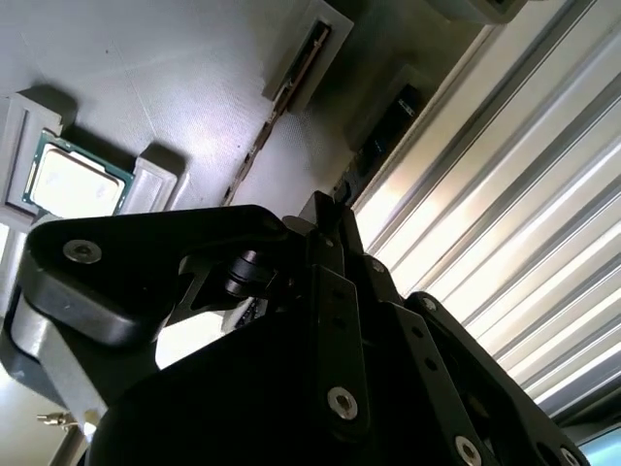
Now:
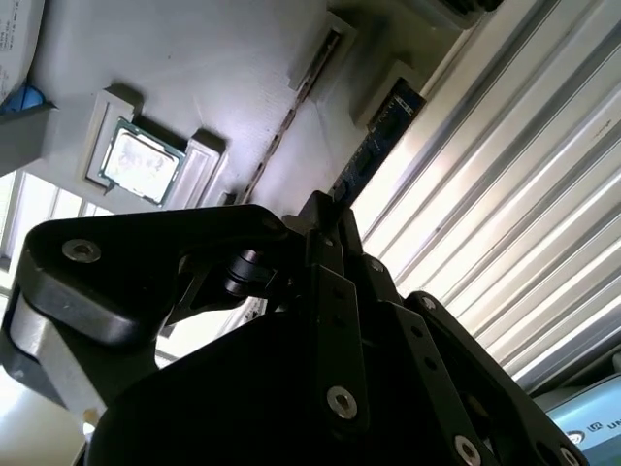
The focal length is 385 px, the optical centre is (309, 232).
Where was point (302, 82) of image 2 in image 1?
[280, 88]
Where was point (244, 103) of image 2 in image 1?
[207, 112]
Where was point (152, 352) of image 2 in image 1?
on the gripper
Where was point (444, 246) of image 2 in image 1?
[448, 278]
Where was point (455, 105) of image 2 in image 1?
[468, 118]
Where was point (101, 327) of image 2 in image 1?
on the gripper
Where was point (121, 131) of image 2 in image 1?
[47, 147]
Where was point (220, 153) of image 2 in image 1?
[178, 175]
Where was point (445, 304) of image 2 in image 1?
hidden
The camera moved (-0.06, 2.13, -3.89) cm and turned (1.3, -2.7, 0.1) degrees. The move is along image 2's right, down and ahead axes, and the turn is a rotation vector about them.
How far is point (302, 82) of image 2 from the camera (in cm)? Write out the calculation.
Same point in image 1: (280, 88)
Lens distortion: small
With the camera's turn undone = (280, 88) rotated by (-1.3, 2.7, -0.1) degrees = (298, 98)
Parallax in y = 98 − 82 = 16 px
Pixels from centre = 98 − 232 = -134 px
Depth = (focal length × move down − pixels from centre × move ahead) / parallax = (385 × 2.13 − (-134) × (-3.89)) / 16 = (820.05 − 521.26) / 16 = 298.79 / 16 = 18.7 cm
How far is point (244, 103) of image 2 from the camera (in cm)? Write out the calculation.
Same point in image 1: (207, 112)
Lens distortion: small
With the camera's turn undone = (207, 112) rotated by (-1.3, 2.7, -0.1) degrees = (227, 123)
Parallax in y = 123 − 103 = 20 px
Pixels from centre = 123 − 232 = -109 px
Depth = (focal length × move down − pixels from centre × move ahead) / parallax = (385 × 2.13 − (-109) × (-3.89)) / 20 = (820.05 − 424.01) / 20 = 396.04 / 20 = 19.8 cm
